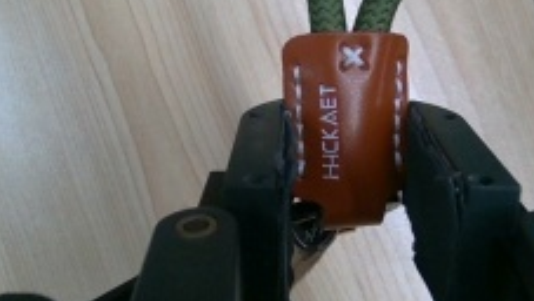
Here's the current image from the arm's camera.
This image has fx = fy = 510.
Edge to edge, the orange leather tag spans 2.0 centimetres.
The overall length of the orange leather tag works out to 3.6 centimetres.
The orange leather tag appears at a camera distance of 9.3 centimetres.
